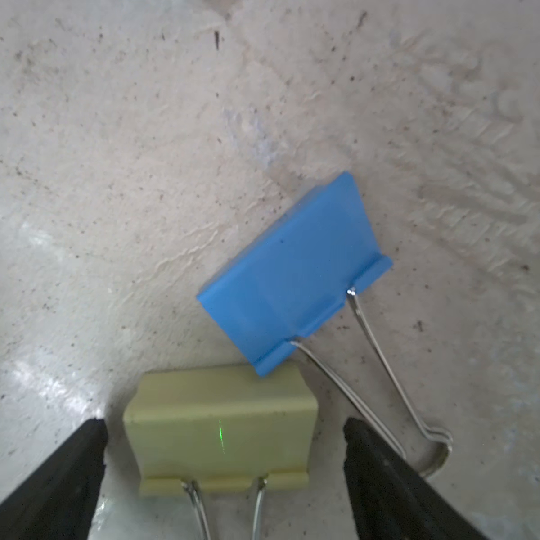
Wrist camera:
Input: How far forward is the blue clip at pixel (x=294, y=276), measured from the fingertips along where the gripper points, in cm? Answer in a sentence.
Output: Along the tool axis, the blue clip at pixel (x=294, y=276) sits beyond the tool tip by 1.4 centimeters.
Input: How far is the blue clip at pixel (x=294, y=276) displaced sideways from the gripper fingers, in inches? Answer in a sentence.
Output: Seen from the wrist camera, the blue clip at pixel (x=294, y=276) is offset from the fingertips by 0.8 inches right.
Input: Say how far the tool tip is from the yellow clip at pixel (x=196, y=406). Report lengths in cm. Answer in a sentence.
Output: From the fingertips, the distance to the yellow clip at pixel (x=196, y=406) comes to 2.1 centimeters.
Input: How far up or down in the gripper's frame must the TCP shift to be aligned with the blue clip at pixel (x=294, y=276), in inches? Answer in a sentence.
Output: The up/down offset of the blue clip at pixel (x=294, y=276) from the tool axis, in the gripper frame, is 1.9 inches up.
